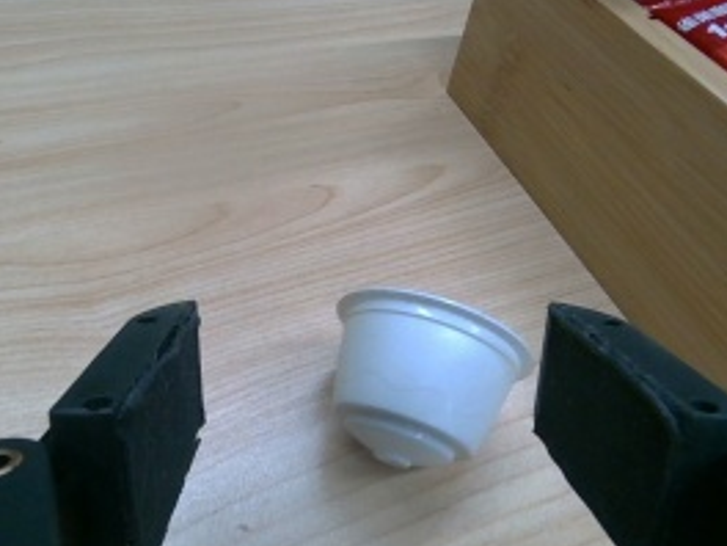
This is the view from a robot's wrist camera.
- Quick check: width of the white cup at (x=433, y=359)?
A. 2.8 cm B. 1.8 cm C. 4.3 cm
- C. 4.3 cm
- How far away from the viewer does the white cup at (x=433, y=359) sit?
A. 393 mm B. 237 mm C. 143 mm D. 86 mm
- C. 143 mm
